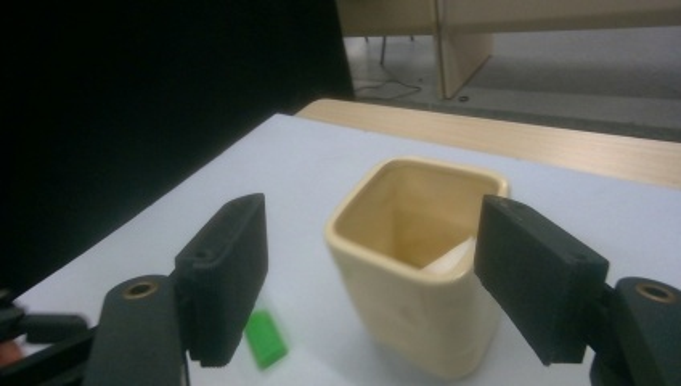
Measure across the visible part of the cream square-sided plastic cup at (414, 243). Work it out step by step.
True span ≈ 12.7 cm
Edges: (407, 357), (420, 158)
Apparent span = √((420 - 407)² + (357 - 158)²) = 199 px
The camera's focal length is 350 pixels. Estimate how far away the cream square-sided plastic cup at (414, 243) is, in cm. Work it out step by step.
Distance from the camera = focal length · true span / apparent span = 350 · 12.7 / 199 = 22.3 cm
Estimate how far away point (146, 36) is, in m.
1.090
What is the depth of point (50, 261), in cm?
103.7
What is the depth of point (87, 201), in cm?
107.0
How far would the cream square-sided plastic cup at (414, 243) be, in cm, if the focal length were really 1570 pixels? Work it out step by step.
Distance from the camera = focal length · true span / apparent span = 1570 · 12.7 / 199 = 100.2 cm
